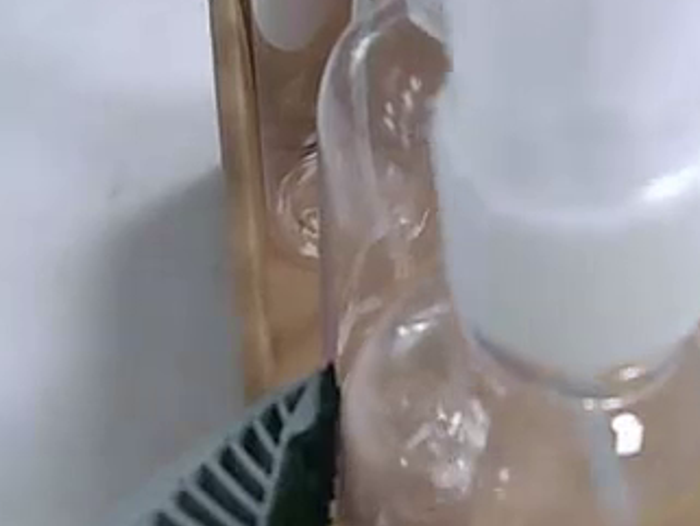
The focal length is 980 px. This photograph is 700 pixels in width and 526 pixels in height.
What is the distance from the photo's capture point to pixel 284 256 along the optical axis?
0.826 ft

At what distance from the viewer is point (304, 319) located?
0.242 meters

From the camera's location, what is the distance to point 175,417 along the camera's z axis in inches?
9.22

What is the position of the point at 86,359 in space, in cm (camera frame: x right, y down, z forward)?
(-6.5, 2.4, 25.0)

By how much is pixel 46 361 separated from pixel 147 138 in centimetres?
8.7

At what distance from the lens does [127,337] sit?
9.98 inches

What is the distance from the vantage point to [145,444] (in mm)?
230

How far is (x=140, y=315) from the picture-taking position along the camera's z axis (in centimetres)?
25.8

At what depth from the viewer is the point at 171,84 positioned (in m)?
0.327

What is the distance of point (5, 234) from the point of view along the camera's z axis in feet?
0.922

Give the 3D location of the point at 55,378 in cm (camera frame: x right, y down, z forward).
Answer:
(-7.1, 2.8, 24.6)

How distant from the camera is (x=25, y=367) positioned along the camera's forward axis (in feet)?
0.814

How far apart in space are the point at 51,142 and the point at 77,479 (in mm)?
123

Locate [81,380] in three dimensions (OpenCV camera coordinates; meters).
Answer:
(-0.065, 0.028, 0.245)
